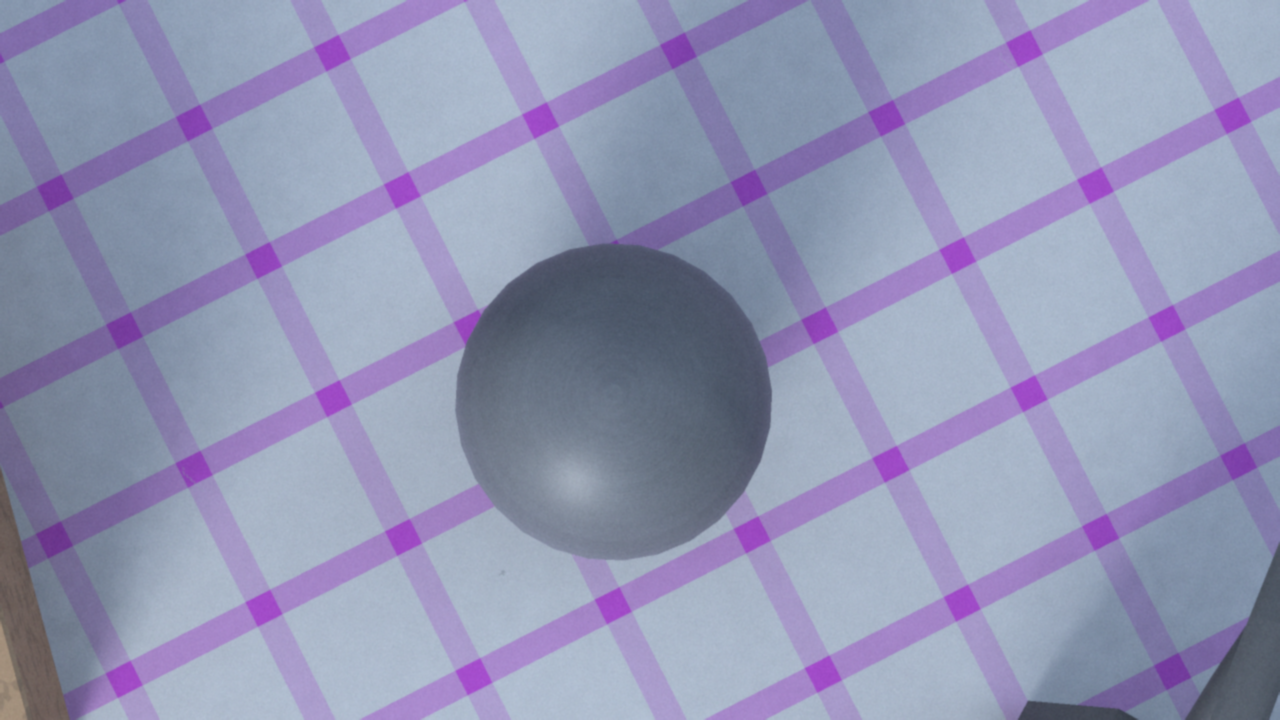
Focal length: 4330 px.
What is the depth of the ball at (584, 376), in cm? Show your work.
Real size ≈ 5.6 cm
Edges: (496, 297), (731, 506)
Apparent size = √((731 − 496)² + (506 − 297)²) = 314 px
Distance = focal length × real size ÷ apparent size = 4330 × 5.6 ÷ 314 = 77.2 cm
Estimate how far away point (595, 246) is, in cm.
77.1
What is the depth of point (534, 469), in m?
0.753
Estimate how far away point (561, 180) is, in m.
0.806
